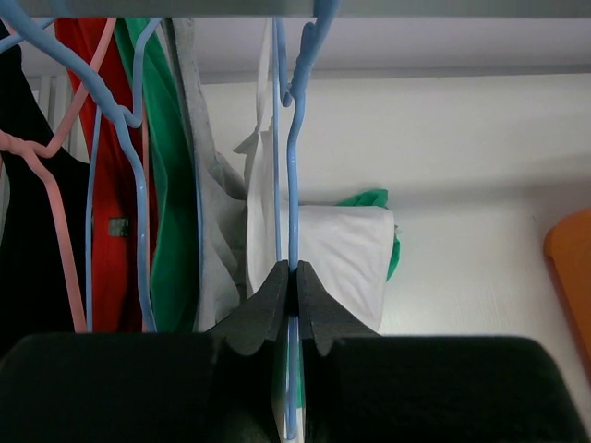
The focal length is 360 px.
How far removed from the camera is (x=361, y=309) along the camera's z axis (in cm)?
47.7

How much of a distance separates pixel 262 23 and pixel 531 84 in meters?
0.533

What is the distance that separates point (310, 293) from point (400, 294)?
484 mm

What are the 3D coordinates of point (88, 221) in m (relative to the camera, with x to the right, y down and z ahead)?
(-0.157, -0.005, 0.270)

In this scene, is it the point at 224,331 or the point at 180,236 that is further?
the point at 180,236

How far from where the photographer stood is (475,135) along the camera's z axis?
0.649m

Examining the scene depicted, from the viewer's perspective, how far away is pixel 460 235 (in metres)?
0.594

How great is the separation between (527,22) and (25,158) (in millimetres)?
740

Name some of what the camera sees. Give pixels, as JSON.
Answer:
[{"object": "blue hanger", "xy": [294, 176]}]

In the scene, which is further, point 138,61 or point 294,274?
point 138,61

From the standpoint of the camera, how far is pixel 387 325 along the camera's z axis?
54.2cm

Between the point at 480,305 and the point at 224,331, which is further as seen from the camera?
the point at 480,305

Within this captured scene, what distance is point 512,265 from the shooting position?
23.29 inches

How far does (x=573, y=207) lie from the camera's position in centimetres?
63.6

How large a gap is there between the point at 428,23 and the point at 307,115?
24.3 centimetres

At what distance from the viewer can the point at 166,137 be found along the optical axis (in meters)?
0.275

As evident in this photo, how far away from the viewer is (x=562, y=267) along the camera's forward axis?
0.566 meters

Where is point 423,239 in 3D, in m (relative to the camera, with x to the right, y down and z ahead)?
(0.203, 0.020, 0.584)
